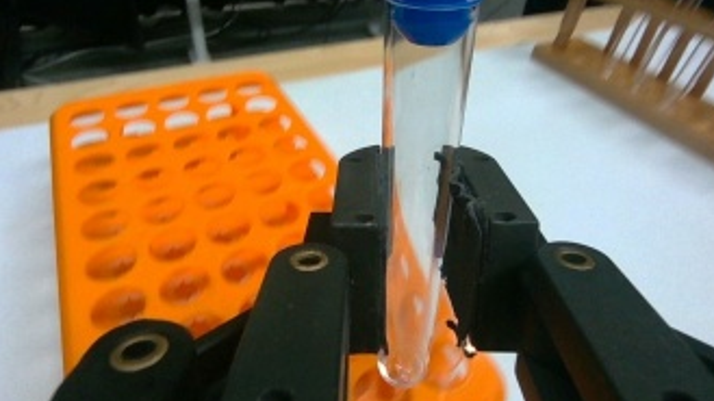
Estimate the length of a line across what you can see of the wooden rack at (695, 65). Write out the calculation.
True size ≈ 8.9 cm
Endpoints: (671, 135), (713, 17)
Apparent size = √((713 − 671)² + (135 − 17)²) = 125 px
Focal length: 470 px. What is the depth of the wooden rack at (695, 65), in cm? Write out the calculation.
Distance from the camera = focal length × true size / apparent size = 470 × 8.9 / 125 = 33.5 cm
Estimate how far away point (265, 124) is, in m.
0.264
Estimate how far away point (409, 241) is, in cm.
8.3
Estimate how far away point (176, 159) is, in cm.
23.0
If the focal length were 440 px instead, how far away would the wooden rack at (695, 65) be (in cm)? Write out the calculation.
Distance from the camera = focal length × true size / apparent size = 440 × 8.9 / 125 = 31.3 cm
